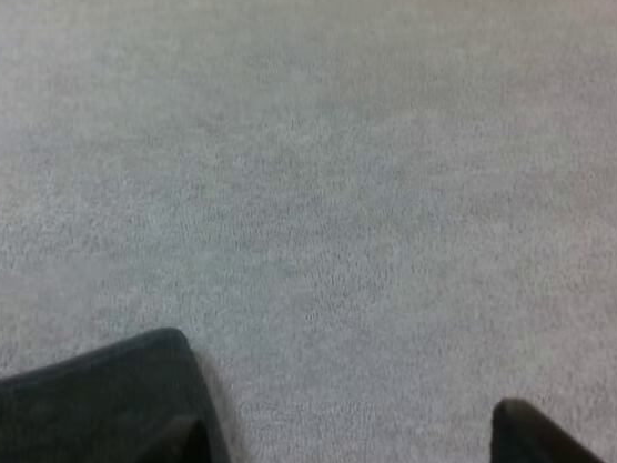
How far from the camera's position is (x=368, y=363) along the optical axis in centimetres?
37.1

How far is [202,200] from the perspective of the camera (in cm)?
39.7

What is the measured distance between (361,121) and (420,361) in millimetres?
159

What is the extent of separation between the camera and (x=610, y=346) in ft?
1.302

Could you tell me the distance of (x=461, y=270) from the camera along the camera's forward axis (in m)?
0.405

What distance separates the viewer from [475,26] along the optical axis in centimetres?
48.7

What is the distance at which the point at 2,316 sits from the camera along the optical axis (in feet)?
1.153

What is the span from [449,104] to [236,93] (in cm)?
14.2

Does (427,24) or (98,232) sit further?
(427,24)

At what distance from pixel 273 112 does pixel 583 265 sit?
21.5 cm

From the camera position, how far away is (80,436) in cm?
31.1

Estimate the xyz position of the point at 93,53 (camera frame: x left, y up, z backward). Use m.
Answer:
(0.132, 0.109, -0.427)

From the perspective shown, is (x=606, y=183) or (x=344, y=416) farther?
(x=606, y=183)

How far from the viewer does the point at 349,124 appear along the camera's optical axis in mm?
436

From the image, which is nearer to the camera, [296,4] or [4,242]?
[4,242]

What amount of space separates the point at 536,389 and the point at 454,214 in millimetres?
114

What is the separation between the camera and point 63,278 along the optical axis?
36.5 centimetres

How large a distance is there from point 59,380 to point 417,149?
0.253m

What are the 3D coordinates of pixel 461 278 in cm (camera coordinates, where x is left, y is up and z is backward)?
(-9.1, -2.8, -40.3)

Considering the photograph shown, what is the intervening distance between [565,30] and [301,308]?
11.56 inches

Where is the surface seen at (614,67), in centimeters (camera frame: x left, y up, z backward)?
(-22.0, 11.8, -49.3)
